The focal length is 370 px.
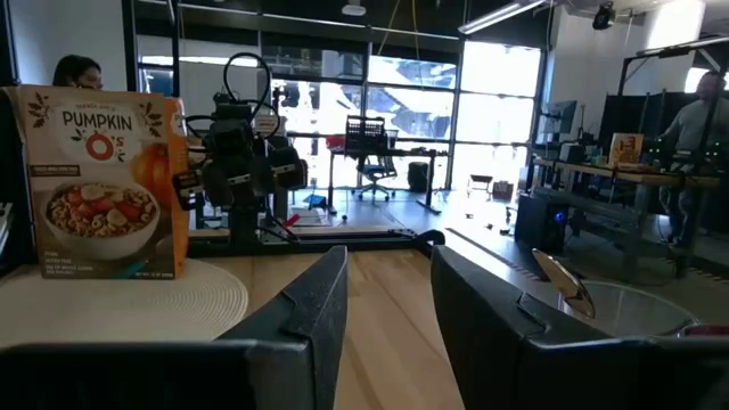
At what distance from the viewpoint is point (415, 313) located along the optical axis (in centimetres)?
53.3

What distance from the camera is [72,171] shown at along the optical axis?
0.51 metres

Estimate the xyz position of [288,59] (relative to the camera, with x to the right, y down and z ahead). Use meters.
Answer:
(-0.833, -1.752, 4.480)

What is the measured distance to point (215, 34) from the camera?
4.25 meters

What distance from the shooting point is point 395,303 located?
55.5cm

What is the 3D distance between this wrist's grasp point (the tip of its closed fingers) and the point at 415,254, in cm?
67.4

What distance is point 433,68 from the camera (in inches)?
190.48

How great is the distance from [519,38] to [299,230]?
5.06 meters

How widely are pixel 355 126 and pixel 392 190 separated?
38.30 inches

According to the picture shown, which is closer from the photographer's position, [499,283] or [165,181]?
[499,283]

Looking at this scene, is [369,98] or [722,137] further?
[369,98]

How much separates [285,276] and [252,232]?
13.4cm

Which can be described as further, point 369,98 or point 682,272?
point 369,98

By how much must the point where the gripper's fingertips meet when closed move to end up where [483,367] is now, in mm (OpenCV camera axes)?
(14, 13, -36)

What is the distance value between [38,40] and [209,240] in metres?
3.79

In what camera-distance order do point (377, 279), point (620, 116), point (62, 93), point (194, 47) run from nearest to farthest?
point (62, 93) < point (377, 279) < point (620, 116) < point (194, 47)

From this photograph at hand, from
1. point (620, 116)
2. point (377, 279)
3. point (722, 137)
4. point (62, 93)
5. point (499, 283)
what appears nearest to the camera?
point (499, 283)

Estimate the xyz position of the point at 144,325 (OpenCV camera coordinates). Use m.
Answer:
(-0.268, 0.149, 0.465)

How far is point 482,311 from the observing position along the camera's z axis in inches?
2.84

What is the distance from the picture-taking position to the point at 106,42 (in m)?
3.35

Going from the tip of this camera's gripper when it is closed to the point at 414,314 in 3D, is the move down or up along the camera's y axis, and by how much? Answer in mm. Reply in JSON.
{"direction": "down", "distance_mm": 136}

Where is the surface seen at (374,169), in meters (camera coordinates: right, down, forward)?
(0.187, -0.432, 4.414)

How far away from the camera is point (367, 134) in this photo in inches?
163.93

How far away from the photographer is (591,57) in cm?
437.7

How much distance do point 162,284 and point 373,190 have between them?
4.07 m

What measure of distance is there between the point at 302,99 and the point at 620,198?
135.95 inches

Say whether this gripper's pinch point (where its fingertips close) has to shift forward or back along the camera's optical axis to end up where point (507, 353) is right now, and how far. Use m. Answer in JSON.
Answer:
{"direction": "back", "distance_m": 0.046}
